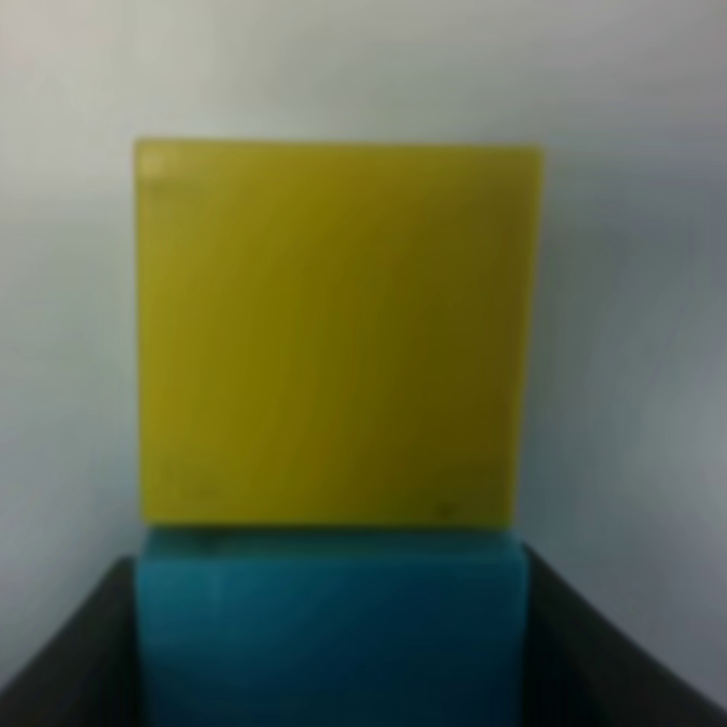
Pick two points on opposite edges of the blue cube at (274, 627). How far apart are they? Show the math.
True size: about 4.4 cm
Edges: (137, 627), (524, 627)
Size in pixels = 524 - 137 = 387 px
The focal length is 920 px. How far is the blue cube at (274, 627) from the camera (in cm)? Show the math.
Distance = focal length * true size / size in pixels = 920 * 4.4 / 387 = 10.5 cm
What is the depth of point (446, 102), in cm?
12.6
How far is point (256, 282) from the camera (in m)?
0.096
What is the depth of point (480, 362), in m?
0.100
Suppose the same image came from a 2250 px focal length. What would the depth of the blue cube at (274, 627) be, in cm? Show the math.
Distance = focal length * true size / size in pixels = 2250 * 4.4 / 387 = 25.6 cm
